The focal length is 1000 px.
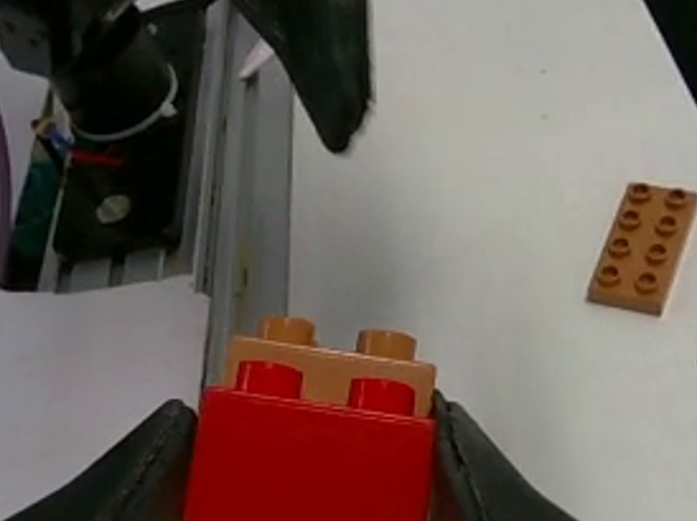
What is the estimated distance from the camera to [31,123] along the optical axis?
60.0cm

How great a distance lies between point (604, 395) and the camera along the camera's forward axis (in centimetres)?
40.0

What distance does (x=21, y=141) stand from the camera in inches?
23.89

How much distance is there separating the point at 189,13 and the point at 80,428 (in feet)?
0.954

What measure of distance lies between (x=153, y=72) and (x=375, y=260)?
16.6 cm

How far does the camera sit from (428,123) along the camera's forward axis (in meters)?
0.529

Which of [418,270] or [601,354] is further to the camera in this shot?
[418,270]

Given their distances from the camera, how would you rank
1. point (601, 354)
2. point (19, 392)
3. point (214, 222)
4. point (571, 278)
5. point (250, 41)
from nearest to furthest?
point (601, 354), point (571, 278), point (19, 392), point (214, 222), point (250, 41)

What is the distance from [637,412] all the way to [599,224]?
0.330ft

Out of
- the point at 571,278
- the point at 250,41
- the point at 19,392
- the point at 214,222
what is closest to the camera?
the point at 571,278

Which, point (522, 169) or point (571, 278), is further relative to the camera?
point (522, 169)

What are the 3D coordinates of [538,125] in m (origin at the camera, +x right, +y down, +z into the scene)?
(0.096, -0.068, 0.507)

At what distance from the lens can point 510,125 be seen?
1.681 ft

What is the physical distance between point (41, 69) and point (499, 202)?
9.33 inches

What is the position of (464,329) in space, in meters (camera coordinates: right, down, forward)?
(0.051, 0.030, 0.439)

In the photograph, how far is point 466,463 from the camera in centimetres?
11.5

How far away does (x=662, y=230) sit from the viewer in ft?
1.413

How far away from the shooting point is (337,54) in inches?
6.26

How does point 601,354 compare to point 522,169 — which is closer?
point 601,354

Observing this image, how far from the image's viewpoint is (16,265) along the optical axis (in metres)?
0.533

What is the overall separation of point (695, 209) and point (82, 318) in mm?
296

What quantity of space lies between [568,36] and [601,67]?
0.106ft

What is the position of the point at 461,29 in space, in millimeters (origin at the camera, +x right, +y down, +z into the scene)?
(64, -131, 572)
